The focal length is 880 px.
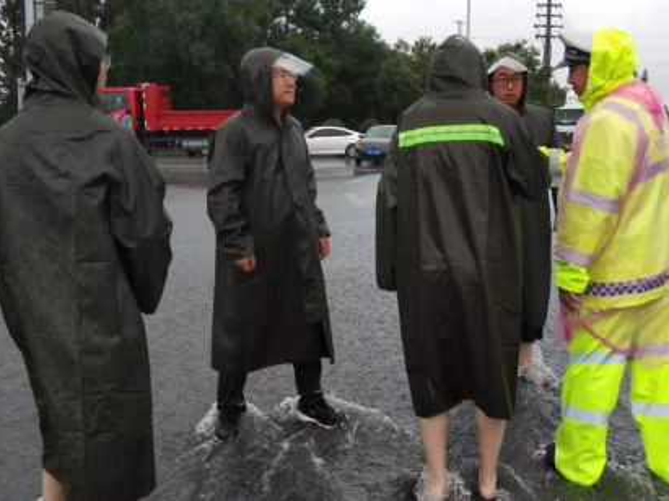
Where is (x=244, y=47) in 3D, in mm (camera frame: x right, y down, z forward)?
(-4325, -9842, 42880)

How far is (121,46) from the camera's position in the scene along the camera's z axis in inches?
1689

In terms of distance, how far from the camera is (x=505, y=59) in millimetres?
4877

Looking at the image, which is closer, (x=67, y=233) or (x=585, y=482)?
(x=67, y=233)

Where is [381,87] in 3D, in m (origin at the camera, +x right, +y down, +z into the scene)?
(2.69, -9.30, 49.68)

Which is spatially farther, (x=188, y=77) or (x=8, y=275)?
(x=188, y=77)

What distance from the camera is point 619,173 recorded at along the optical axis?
3.31 metres

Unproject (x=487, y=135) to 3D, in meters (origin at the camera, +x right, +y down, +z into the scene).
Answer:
(0.59, -0.44, 3.32)

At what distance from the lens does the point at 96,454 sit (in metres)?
2.88

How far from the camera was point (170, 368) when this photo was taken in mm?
5434

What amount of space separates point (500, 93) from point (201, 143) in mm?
31180

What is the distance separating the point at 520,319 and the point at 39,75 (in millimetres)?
1944

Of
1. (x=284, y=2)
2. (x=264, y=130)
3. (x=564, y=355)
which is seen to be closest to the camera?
(x=264, y=130)

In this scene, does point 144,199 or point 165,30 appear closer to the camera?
point 144,199

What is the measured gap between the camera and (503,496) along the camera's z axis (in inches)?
140

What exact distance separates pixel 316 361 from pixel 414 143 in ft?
4.81

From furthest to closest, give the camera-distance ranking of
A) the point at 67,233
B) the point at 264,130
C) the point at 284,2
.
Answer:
the point at 284,2 > the point at 264,130 > the point at 67,233

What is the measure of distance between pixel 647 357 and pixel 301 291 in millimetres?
1642

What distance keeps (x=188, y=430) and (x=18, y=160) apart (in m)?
2.00

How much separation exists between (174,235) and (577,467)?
8.19m

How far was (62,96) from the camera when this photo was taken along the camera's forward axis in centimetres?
291

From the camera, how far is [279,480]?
3.75 meters

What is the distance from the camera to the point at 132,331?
9.58 ft
